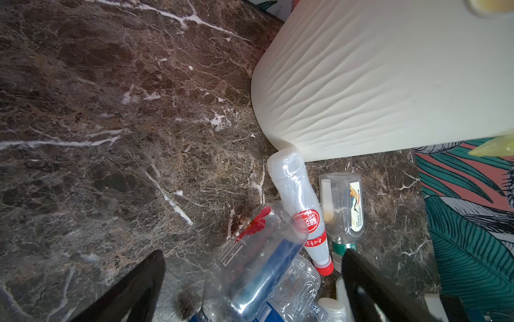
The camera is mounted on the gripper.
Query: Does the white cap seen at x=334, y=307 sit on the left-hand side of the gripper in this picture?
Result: No.
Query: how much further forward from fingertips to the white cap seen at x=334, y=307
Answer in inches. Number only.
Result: 3.4
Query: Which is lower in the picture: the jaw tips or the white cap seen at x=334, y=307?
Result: The white cap seen at x=334, y=307.
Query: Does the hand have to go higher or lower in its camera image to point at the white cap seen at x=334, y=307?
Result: down
